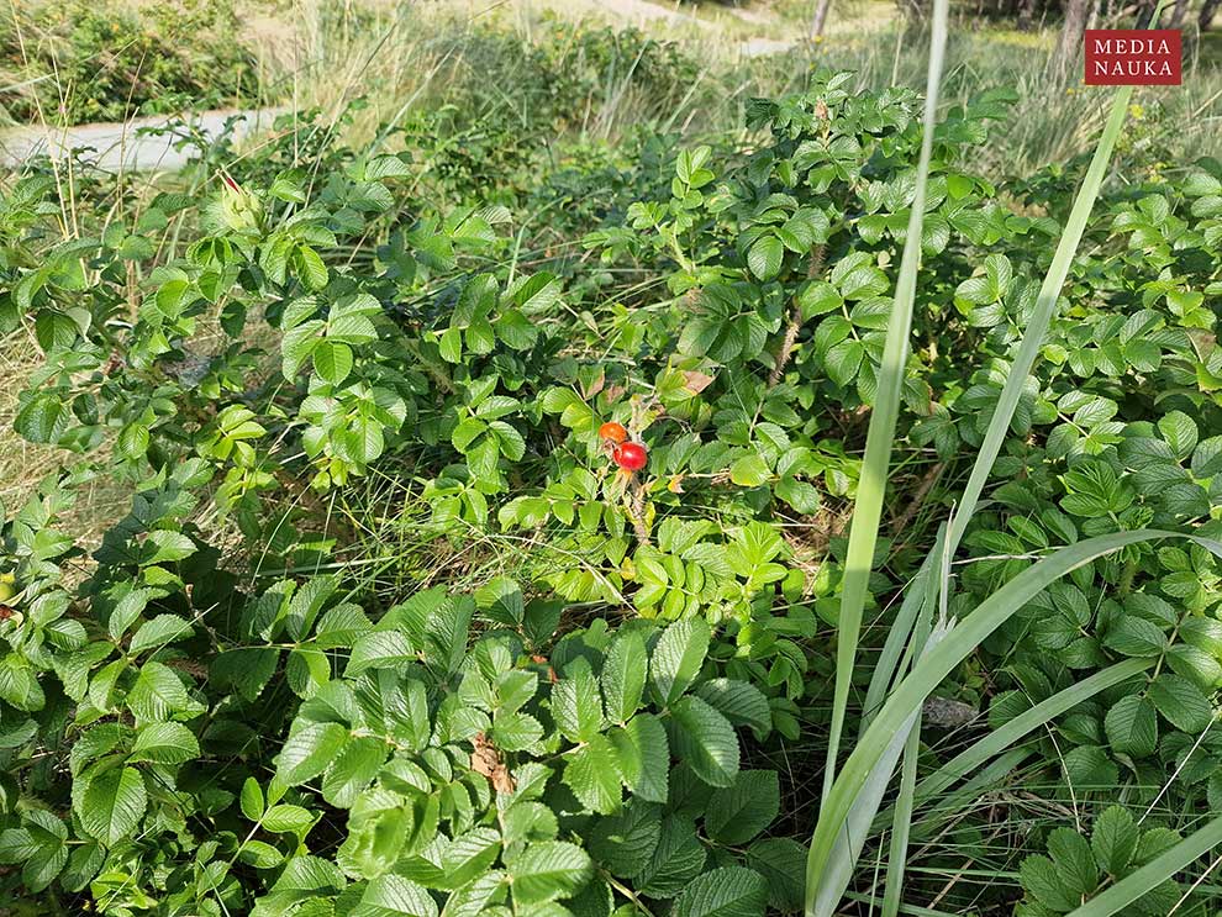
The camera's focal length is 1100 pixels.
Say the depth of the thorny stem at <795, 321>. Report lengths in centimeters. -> I'd say 95.4 centimeters.
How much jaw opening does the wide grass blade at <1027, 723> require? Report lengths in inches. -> 0.5 inches
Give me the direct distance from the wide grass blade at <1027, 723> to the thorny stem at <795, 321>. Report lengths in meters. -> Roughly 0.411 meters in a straight line.
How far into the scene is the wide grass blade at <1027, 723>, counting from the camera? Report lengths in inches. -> Looks like 26.3 inches.
